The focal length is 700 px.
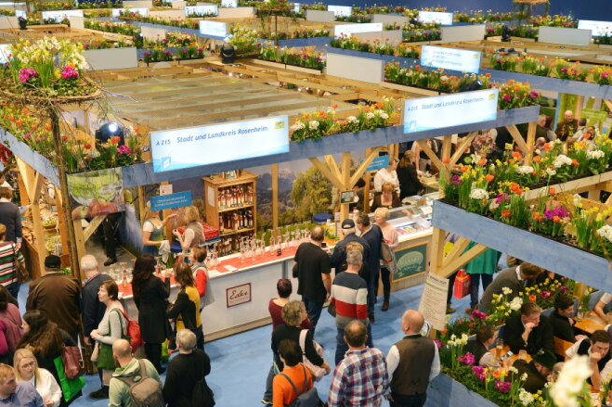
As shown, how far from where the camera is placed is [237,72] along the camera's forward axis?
41.1 ft

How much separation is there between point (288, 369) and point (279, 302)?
1221 mm

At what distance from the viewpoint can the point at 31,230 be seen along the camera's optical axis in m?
8.83

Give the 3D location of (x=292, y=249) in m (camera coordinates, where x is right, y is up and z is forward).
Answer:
(-0.16, -0.54, 7.96)

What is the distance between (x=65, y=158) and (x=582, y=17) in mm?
21692

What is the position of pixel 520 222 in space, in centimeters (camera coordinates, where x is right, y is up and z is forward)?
(152, -15, 500)

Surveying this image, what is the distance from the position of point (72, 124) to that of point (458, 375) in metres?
5.92

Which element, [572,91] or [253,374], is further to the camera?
[572,91]

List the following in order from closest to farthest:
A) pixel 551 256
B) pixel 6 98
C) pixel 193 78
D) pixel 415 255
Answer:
pixel 551 256, pixel 6 98, pixel 415 255, pixel 193 78

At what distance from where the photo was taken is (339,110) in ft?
28.9

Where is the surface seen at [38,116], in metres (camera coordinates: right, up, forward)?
(-2.46, 0.80, 6.36)

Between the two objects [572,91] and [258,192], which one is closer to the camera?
[258,192]

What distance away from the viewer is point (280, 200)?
32.2 feet

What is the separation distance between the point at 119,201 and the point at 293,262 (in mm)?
2079

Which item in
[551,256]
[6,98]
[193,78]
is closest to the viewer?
[551,256]

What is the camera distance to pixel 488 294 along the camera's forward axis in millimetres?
6080

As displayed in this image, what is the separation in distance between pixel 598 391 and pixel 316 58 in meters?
8.51

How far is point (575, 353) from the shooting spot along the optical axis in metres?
5.43

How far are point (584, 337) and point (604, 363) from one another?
0.27 metres

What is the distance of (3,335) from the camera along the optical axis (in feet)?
17.0

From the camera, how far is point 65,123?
20.3ft

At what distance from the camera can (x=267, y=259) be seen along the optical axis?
25.2ft

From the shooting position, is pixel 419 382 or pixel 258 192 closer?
pixel 419 382
